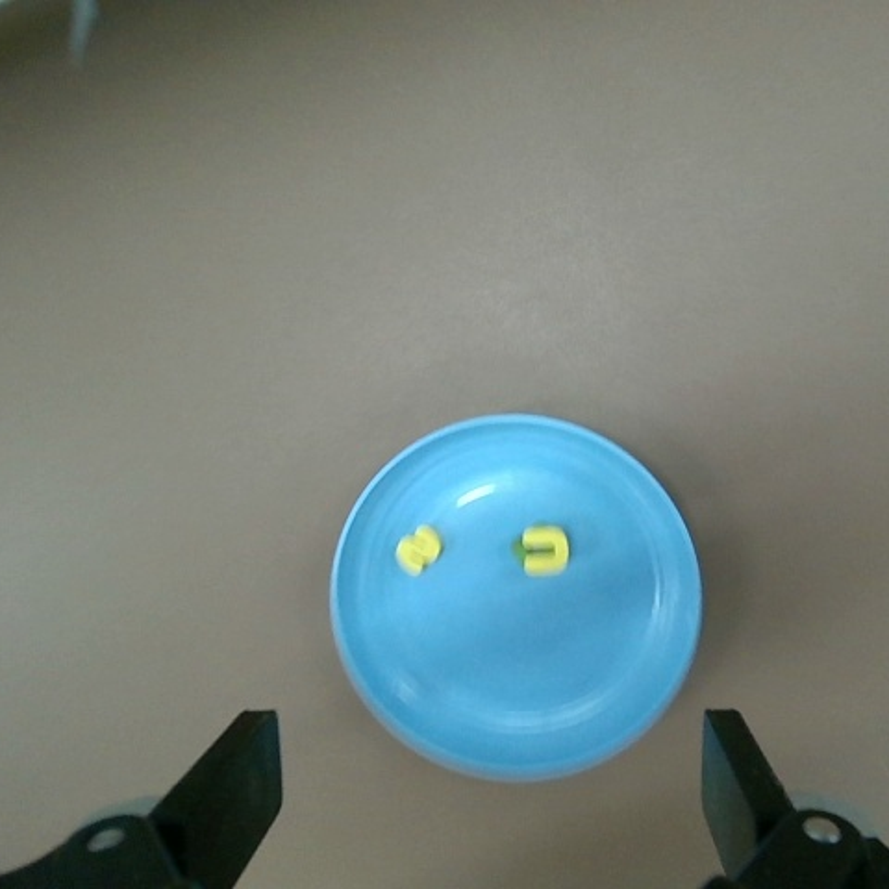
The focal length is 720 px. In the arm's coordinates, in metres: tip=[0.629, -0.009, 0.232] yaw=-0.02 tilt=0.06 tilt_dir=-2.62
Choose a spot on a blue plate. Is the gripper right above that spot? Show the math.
Blue plate: at (515, 676)
Going straight down, the gripper lands at: (543, 514)
Gap right in the image: about -0.018 m
Gap up in the image: about -0.093 m
Image right, in the arm's axes = (cos(yaw), sin(yaw)) = (cos(-0.02), sin(-0.02)) = (1.000, -0.020)
Image up, in the arm's axes = (-sin(yaw), cos(yaw)) = (0.020, 1.000)
Move = gap right * image right + gap up * image up = -0.018 * (1.000, -0.020) + (-0.093) * (0.020, 1.000) = (-0.020, -0.093) m
Goal = tip + move = (0.629, -0.009) + (-0.020, -0.093) = (0.609, -0.102) m
Distance to move = sqrt((-0.020)^2 + (-0.093)^2) = 0.095 m
Lined up (within 0.02 m)? 0.095 >= 0.02, so no
